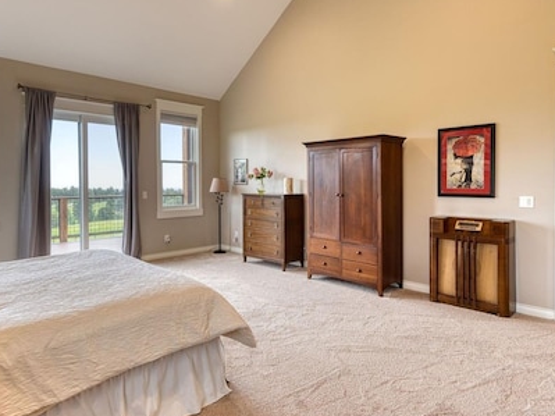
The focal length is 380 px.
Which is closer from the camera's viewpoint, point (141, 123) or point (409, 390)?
point (409, 390)

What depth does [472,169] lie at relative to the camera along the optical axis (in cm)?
419

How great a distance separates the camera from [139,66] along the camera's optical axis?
554 cm

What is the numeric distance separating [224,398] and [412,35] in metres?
4.27

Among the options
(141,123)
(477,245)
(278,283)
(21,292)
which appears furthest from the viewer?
(141,123)

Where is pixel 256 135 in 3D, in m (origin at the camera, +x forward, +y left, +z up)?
(6.43, 0.38, 1.25)

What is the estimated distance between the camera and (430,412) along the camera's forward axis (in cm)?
231

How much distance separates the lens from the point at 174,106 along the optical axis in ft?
20.7

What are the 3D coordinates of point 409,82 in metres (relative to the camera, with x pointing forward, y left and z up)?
(4.58, -1.55, 1.50)

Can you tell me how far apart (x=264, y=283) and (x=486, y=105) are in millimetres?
3203

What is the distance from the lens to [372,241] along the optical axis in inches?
179

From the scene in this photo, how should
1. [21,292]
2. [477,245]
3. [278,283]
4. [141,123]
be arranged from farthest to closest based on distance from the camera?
[141,123], [278,283], [477,245], [21,292]

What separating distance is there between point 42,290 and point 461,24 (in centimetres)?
460

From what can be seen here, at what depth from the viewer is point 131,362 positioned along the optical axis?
1957 millimetres

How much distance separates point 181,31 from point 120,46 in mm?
882

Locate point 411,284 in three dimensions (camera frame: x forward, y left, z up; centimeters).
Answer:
(475, -158, -90)

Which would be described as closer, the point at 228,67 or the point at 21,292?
the point at 21,292

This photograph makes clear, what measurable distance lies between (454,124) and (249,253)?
3.39 metres

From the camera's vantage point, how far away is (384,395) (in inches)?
97.1

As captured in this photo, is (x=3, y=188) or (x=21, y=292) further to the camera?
(x=3, y=188)

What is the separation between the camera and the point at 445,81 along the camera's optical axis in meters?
4.30

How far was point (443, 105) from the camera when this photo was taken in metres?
4.35

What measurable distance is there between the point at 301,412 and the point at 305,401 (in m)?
0.12
